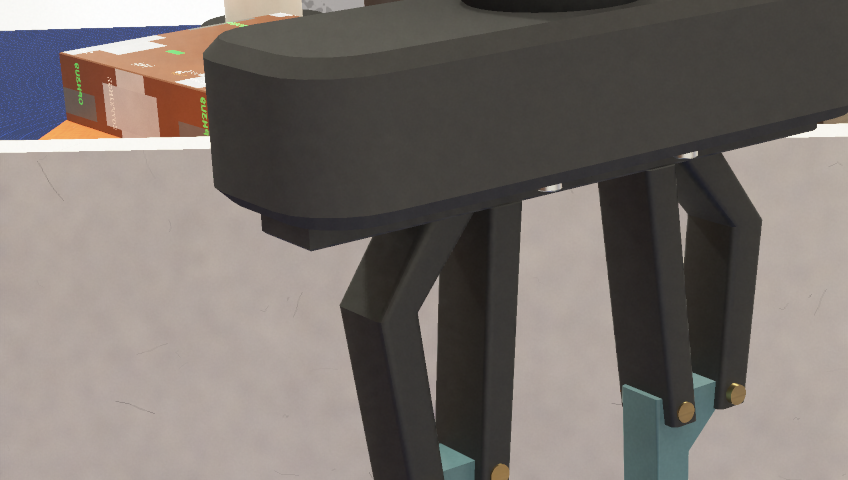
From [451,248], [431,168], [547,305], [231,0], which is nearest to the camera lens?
[431,168]

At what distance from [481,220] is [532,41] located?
0.134ft

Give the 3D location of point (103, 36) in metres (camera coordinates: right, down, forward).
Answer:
(-1.031, -0.655, 6.023)

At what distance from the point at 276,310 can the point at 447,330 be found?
1.242 ft

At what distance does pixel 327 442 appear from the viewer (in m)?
0.757

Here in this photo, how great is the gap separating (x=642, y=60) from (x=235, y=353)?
429 millimetres

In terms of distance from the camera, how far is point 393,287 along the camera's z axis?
347 millimetres

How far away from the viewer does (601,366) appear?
72.9 centimetres

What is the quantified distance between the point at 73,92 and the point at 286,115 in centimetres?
107.9

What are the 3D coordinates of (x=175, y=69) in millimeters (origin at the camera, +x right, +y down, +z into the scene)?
(-170, -117, 1284)

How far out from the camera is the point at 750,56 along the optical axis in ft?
1.190

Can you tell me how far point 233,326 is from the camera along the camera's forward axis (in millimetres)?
748

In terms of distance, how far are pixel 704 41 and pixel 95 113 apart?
1.033 meters

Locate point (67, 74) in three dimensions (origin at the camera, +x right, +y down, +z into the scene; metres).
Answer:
(-0.261, -0.121, 1.368)

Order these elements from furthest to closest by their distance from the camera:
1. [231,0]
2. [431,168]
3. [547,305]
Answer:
[231,0]
[547,305]
[431,168]

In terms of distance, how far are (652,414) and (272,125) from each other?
0.394ft

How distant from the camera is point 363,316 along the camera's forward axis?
0.350 metres

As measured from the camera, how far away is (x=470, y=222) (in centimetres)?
35.9

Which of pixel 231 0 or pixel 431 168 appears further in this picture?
pixel 231 0

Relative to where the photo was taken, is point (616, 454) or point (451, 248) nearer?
point (451, 248)

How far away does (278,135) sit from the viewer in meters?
0.319

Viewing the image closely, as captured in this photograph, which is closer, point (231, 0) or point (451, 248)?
point (451, 248)

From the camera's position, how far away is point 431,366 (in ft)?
2.428
